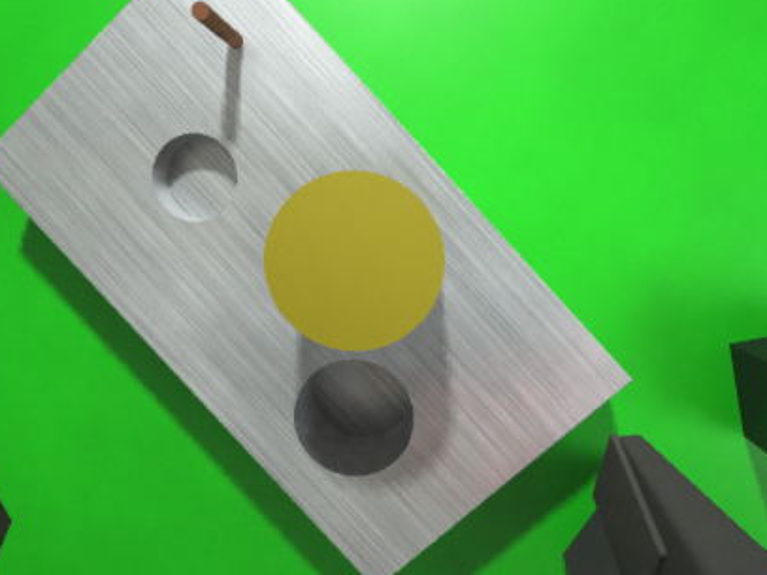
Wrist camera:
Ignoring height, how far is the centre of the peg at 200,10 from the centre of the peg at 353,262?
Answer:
Approx. 2.8 in
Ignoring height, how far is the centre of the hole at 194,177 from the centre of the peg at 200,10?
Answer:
Approx. 1.6 in
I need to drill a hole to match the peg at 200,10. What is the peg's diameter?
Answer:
Approx. 0.2 in
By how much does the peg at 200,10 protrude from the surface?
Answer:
Approx. 1.3 in
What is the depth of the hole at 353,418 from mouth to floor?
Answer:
Approx. 1.4 in
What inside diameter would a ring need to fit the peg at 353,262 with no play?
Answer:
Approx. 1.6 in
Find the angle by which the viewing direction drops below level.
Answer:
Approx. 82°
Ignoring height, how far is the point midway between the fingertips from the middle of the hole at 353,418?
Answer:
Approx. 0.8 in
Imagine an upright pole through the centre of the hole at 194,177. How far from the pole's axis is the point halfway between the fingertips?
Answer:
Approx. 2.8 in
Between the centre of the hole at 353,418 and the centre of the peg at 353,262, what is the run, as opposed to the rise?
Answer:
Approx. 2.1 in
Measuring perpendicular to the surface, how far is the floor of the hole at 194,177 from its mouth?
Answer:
Approx. 0.5 in
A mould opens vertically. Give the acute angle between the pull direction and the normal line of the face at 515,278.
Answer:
Approx. 0°
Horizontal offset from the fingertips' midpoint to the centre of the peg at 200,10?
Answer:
Approx. 3.8 in
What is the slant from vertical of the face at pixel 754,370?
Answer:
Approx. 0°
